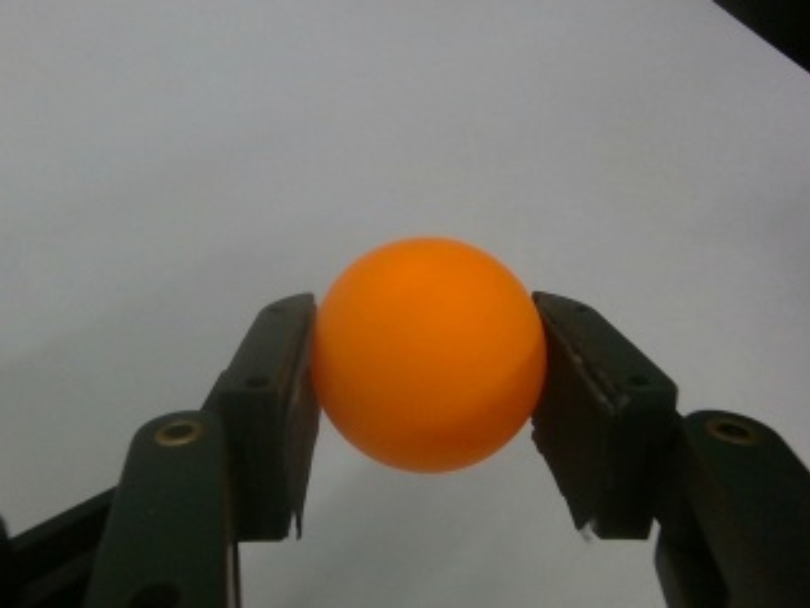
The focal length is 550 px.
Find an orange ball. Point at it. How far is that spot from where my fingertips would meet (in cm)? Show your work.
Where the fingertips would meet: pixel (416, 340), depth ~ 11.4 cm
Orange ball: pixel (431, 353), depth ~ 7.3 cm
Forward = object depth - fingertip depth = 7.3 - 11.4 = -4.1 cm
Right of the fingertips ~ -0.1 cm
Down from the fingertips ~ -0.1 cm
Distance = sqrt(forward**2 + right**2 + down**2) = sqrt((-4.1)**2 + (-0.1)**2 + (-0.1)**2) = 4.1 cm
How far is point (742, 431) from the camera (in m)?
0.07
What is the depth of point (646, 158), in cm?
31.7
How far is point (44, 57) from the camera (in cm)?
24.1
